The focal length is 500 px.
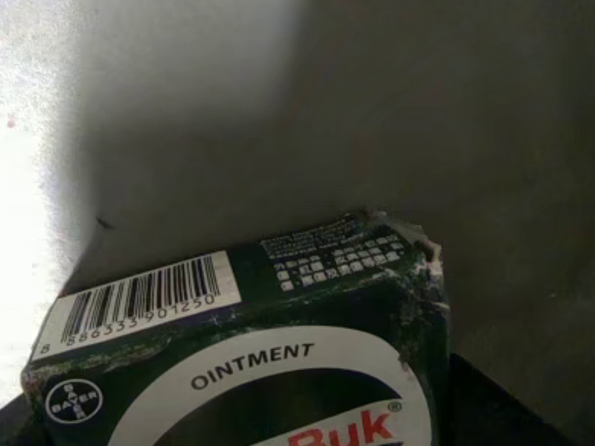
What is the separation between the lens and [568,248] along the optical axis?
105 millimetres

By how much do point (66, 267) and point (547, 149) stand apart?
9.0cm

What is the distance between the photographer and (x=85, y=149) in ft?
0.25

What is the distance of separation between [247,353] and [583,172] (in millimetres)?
73

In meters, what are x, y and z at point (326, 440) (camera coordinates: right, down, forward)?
(0.004, 0.034, 0.078)

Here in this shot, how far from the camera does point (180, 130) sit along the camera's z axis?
0.08 metres

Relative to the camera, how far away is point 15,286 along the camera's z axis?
3.21 inches

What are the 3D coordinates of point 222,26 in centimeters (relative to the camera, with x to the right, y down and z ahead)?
(-1.2, -3.0, 7.4)

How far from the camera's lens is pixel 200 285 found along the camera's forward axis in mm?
78

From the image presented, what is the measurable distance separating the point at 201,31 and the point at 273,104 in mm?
16

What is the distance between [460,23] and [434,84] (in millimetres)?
10

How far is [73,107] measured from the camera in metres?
0.07

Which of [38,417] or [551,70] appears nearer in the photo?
[38,417]

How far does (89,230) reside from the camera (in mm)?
81

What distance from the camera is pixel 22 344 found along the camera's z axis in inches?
3.38

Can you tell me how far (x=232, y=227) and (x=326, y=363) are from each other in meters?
0.03

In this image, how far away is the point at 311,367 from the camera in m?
0.07

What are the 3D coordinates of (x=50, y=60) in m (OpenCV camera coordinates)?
(-0.037, -0.024, 0.070)
